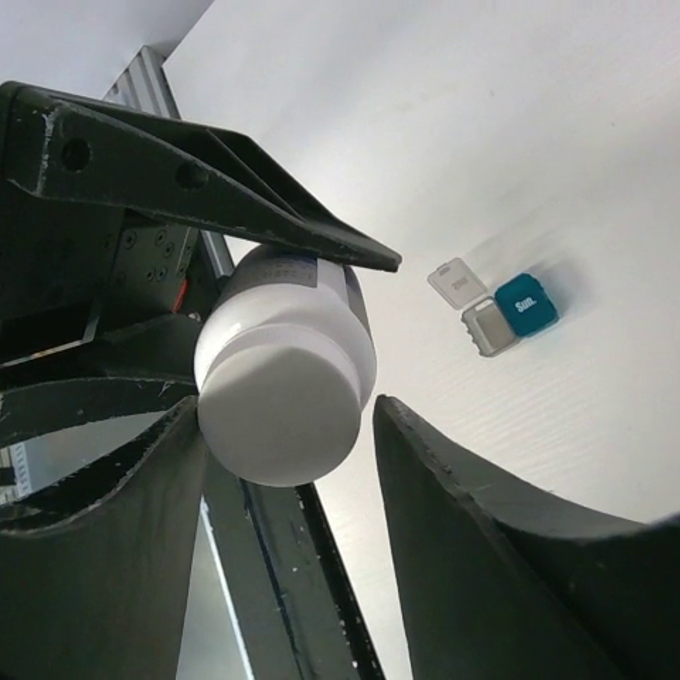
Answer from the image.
Would the gripper still be short of the containers near (509, 315) after advancing 14 inches in the direction it points?
Answer: No.
how much to nudge the hand left or right for the containers near (509, 315)
Use inches.
Answer: 5.9 right
